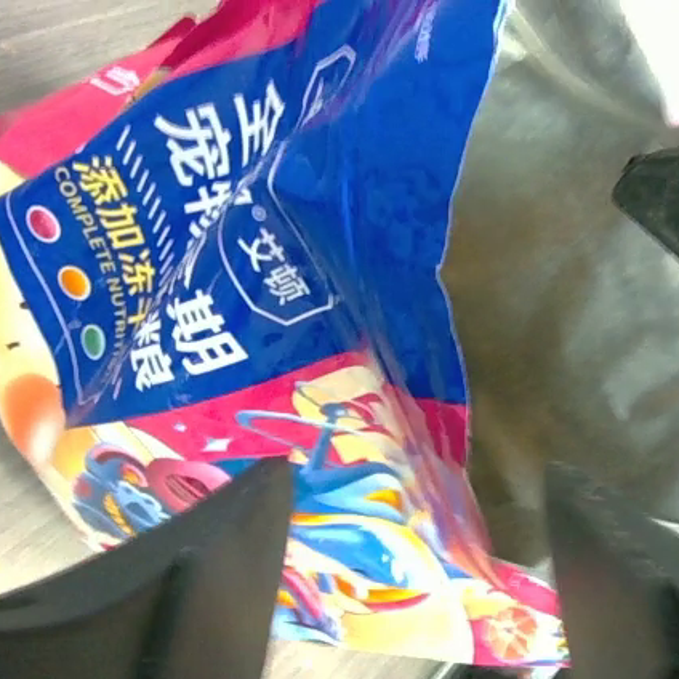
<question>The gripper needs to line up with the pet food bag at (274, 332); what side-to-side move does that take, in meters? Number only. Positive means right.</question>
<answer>-0.031</answer>
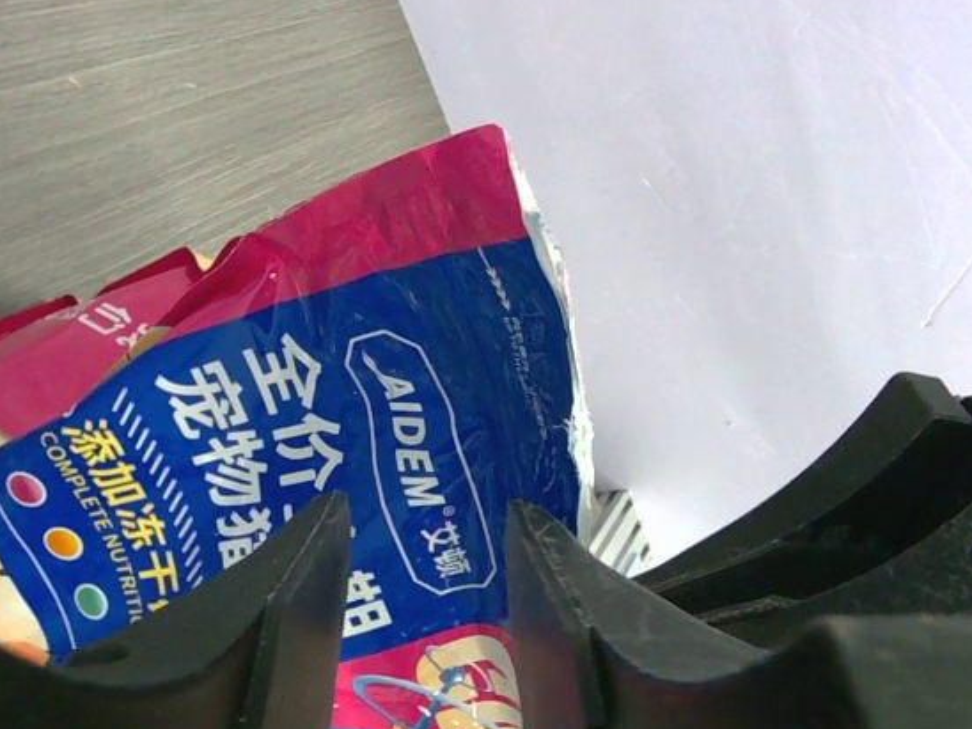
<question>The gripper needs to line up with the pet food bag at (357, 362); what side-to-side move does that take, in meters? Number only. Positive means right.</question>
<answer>-0.016</answer>
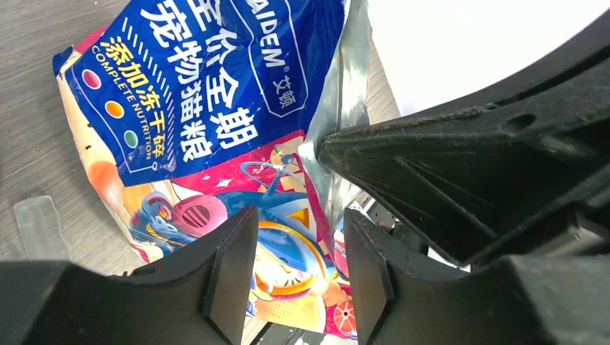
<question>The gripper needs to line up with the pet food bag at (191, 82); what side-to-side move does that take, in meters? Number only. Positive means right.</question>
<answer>-0.055</answer>
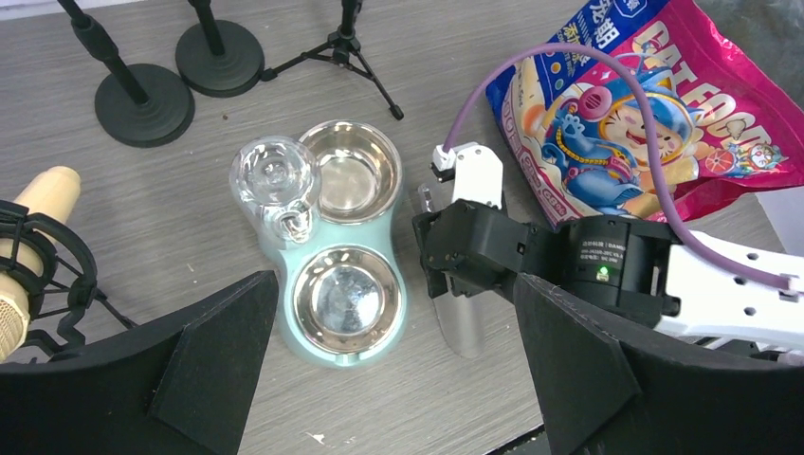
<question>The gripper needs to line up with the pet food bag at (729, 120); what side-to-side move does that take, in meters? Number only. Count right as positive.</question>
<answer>+0.283</answer>
